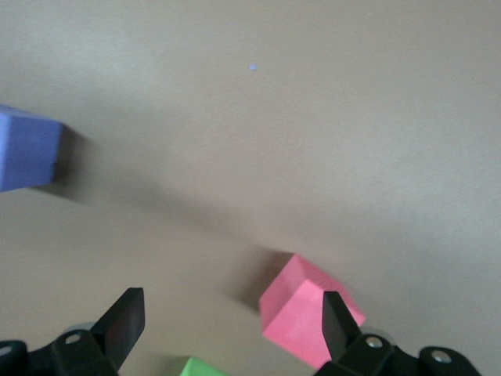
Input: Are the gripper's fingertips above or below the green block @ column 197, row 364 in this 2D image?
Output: Above.
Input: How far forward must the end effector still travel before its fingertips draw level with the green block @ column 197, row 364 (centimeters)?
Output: Approx. 13.0 cm.
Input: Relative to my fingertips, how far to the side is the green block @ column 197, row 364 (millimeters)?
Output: 46 mm to the left.
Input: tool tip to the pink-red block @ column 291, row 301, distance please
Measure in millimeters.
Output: Approx. 87 mm.
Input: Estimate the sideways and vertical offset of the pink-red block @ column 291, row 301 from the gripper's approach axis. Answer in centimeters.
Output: 4.1 cm to the right; 3.1 cm down.
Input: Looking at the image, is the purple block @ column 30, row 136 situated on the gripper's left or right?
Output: Left.
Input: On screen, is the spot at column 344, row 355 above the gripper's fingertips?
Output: No.
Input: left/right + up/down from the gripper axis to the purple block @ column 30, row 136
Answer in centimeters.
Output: 16.8 cm to the left; 9.9 cm up.
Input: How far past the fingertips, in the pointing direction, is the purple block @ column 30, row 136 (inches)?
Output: Approx. 3.4 in.
